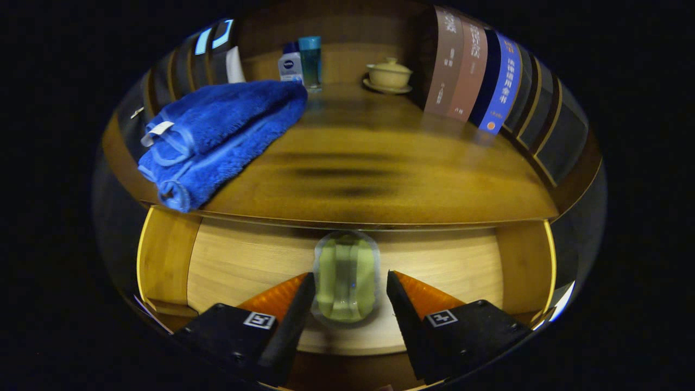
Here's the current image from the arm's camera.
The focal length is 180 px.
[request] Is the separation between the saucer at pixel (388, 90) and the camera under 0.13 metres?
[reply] no
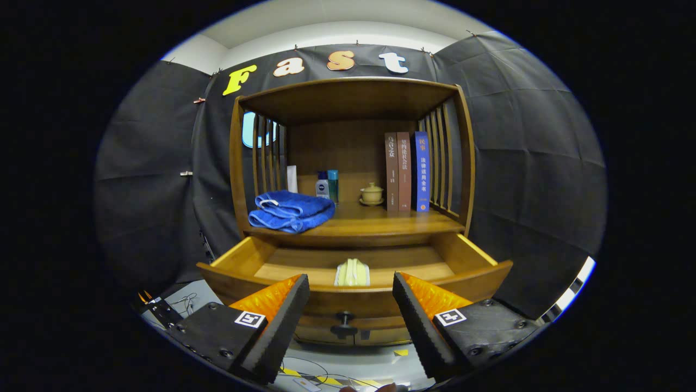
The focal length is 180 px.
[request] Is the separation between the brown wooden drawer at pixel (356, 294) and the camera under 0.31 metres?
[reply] yes
